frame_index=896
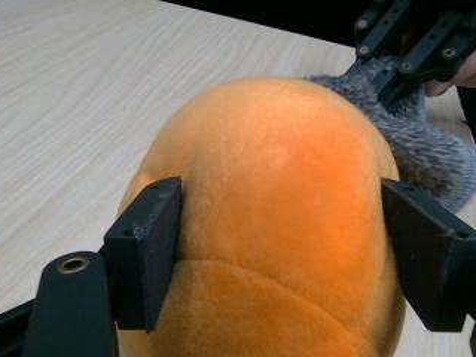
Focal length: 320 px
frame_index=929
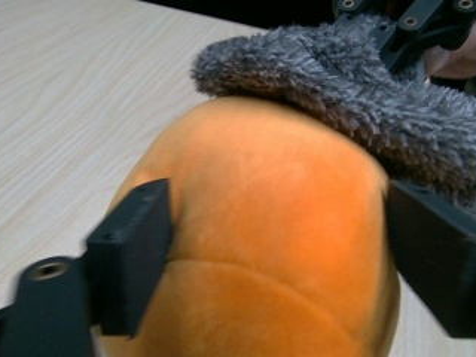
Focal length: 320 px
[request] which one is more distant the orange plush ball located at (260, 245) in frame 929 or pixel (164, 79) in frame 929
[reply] pixel (164, 79) in frame 929
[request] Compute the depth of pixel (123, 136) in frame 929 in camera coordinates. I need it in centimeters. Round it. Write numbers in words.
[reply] twenty-six centimetres
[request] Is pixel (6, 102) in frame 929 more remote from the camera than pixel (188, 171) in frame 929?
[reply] yes
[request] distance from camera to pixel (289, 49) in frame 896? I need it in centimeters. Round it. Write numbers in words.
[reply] forty centimetres
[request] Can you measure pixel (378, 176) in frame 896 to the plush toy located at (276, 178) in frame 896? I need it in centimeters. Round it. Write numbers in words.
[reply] three centimetres
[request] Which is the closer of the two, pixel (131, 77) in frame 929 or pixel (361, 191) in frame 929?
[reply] pixel (361, 191) in frame 929
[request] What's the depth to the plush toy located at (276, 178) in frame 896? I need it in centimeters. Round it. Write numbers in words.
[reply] eight centimetres
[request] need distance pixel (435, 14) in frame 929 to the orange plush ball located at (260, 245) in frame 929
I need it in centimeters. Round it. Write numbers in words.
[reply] thirteen centimetres
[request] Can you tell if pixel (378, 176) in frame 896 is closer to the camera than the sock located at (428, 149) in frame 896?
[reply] yes
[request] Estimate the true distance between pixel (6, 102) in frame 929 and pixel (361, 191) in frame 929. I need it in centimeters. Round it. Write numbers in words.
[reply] thirty centimetres
